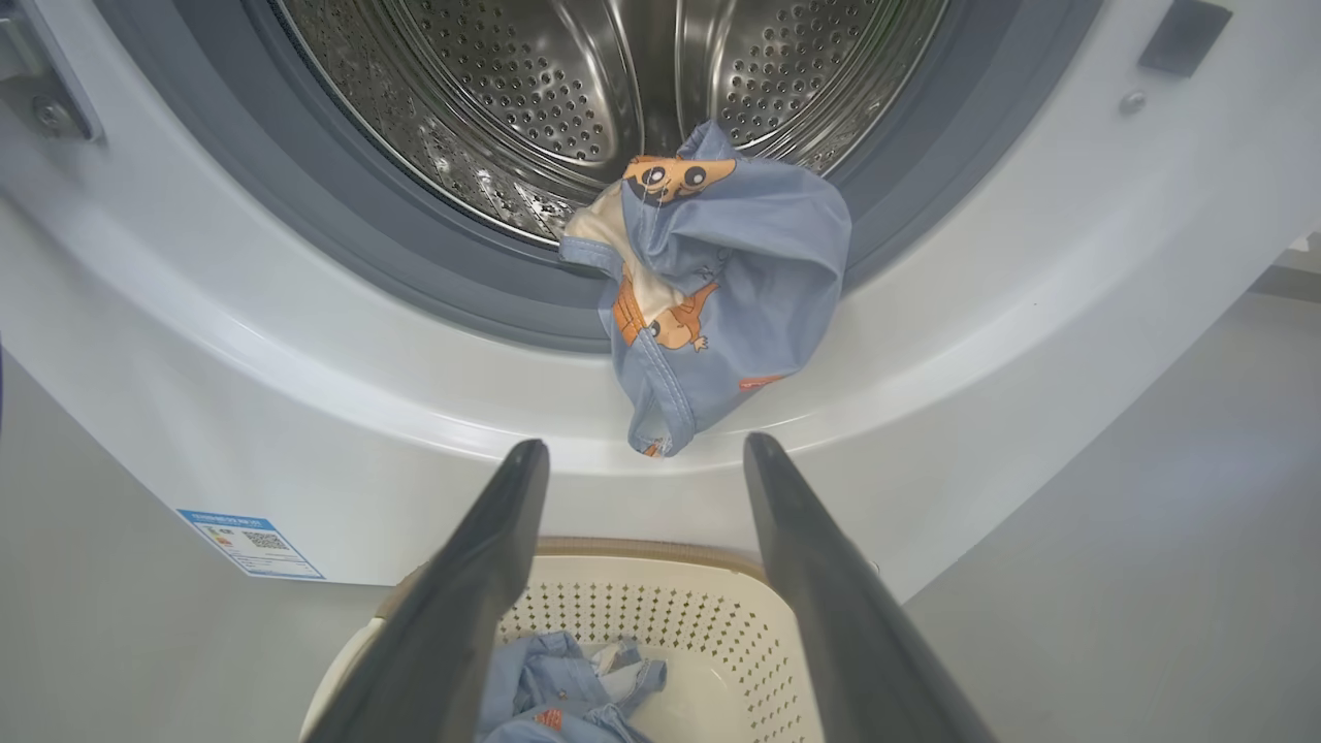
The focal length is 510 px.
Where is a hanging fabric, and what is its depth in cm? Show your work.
Location: (721, 280)
Edges: (608, 338), (832, 185)
Apparent size = sqrt((832 - 608)**2 + (338 - 185)**2) = 271 px
Physical size ~ 11.3 cm
Distance = focal length * physical size / apparent size = 510 * 11.3 / 271 = 21.3 cm
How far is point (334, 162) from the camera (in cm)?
22.7
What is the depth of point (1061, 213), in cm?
19.4
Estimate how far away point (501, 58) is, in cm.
47.7
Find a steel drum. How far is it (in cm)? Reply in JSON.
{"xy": [536, 94], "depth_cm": 49.6}
